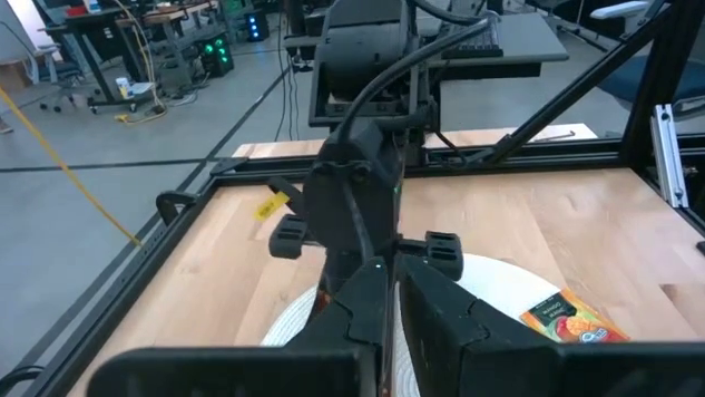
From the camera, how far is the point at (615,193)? 0.53 m.
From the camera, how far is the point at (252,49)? 5.48 m.
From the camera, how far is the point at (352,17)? 0.26 m.
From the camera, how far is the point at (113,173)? 2.85 m.
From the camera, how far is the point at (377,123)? 0.24 m.
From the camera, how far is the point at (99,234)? 2.17 m.
